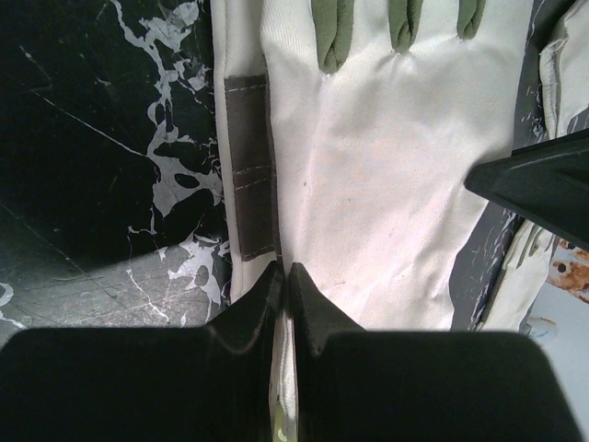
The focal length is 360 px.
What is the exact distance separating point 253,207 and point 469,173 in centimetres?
11.1

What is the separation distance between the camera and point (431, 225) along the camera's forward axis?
7.31 inches

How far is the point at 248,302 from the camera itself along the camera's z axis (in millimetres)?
98

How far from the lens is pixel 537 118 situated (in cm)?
32.2

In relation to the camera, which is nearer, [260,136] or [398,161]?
[260,136]

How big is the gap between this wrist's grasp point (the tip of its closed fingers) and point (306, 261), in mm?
10

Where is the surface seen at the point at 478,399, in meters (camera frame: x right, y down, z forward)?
(0.016, 0.015, 0.030)

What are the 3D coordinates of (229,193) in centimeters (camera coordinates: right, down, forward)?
(-2.2, -1.2, 13.9)

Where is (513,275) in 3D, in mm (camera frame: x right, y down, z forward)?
(276, 63, 436)

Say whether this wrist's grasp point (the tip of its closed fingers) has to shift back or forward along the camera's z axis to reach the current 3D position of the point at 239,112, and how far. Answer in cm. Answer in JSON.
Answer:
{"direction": "back", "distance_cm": 2.2}

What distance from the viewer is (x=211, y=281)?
0.513 ft

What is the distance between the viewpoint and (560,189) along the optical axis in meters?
0.162

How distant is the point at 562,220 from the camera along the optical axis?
6.52 inches

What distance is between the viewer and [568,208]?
6.42 inches

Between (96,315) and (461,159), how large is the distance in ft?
0.560

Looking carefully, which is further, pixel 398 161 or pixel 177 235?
pixel 398 161

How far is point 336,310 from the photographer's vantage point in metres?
0.092

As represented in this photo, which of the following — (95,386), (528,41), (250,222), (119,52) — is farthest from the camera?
(528,41)

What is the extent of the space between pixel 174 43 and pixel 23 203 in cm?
6.5

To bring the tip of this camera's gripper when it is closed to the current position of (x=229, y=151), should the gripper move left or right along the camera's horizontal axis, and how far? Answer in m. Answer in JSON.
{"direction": "left", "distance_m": 0.020}

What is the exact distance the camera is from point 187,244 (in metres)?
0.142

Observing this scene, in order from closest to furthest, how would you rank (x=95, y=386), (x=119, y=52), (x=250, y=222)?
(x=95, y=386) < (x=119, y=52) < (x=250, y=222)

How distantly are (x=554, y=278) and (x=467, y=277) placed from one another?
1.437 feet

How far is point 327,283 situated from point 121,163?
10.0 cm

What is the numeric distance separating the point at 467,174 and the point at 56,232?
0.176 meters

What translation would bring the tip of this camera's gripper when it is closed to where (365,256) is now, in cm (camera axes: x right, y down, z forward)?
(3.8, -0.3, 2.3)

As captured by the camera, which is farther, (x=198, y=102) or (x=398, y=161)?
(x=398, y=161)
